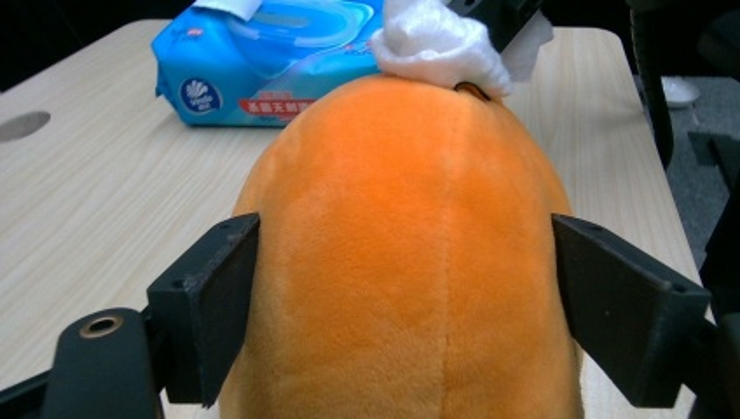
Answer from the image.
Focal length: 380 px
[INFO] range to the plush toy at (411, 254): 7.0 centimetres
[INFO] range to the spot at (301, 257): 7.5 centimetres
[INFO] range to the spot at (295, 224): 7.8 centimetres
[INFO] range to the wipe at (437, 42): 10.0 centimetres
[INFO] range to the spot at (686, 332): 6.5 centimetres
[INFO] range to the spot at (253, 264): 8.2 centimetres
